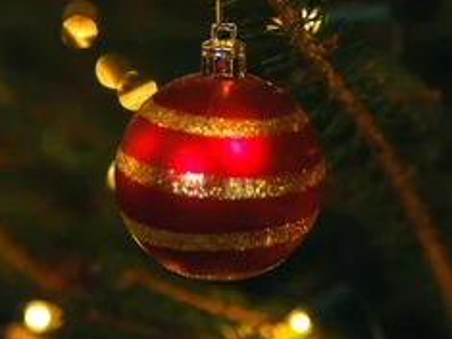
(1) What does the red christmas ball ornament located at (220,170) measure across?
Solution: 5.9 centimeters
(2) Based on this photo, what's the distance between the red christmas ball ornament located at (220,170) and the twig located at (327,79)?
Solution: 5.8 centimeters
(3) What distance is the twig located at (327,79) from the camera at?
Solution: 53.8 centimeters
